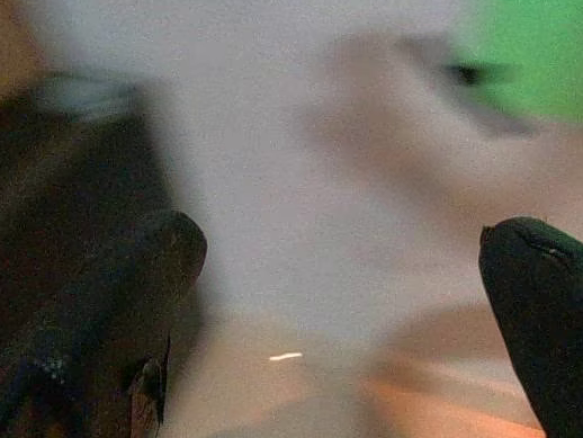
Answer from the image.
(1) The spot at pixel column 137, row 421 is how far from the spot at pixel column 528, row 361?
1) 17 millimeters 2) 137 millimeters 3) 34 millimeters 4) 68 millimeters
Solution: 4
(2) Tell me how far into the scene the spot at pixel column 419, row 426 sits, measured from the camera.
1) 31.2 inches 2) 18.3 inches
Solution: 1
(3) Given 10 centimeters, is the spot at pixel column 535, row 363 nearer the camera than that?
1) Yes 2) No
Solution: 1
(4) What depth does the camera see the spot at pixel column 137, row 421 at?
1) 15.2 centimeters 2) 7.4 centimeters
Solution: 2
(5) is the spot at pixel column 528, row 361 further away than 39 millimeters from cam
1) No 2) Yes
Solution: 2
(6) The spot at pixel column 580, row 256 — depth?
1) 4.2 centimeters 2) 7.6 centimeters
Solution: 2
